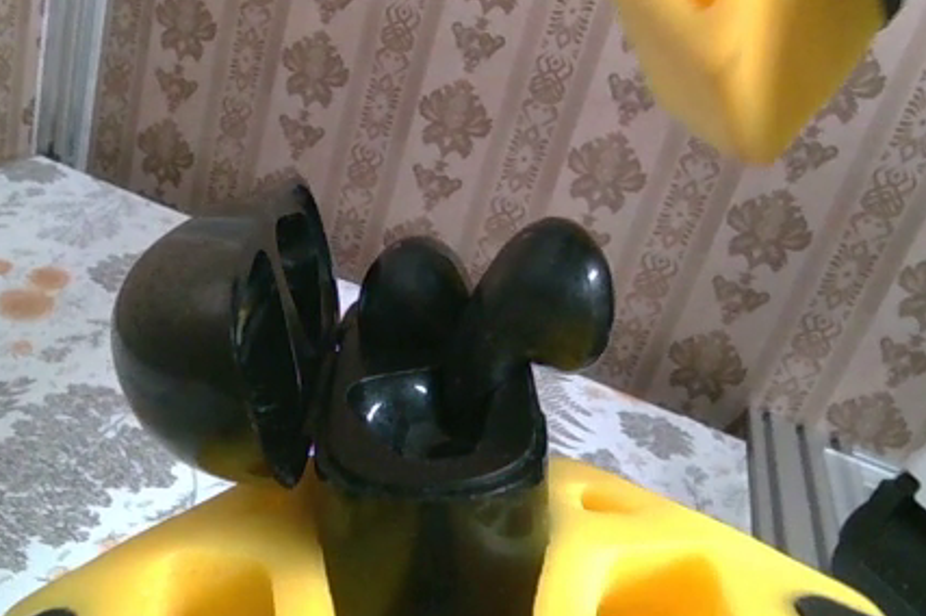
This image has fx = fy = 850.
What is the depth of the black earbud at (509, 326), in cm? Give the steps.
Physical size ≈ 1.9 cm
Edges: (440, 371), (606, 264)
Size in pixels = √((606 - 440)² + (371 - 264)²) = 197 px
Depth = focal length × physical size / size in pixels = 850 × 1.9 / 197 = 8.2 cm
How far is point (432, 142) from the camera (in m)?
0.769
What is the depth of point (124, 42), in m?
0.847
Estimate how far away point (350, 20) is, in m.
0.763
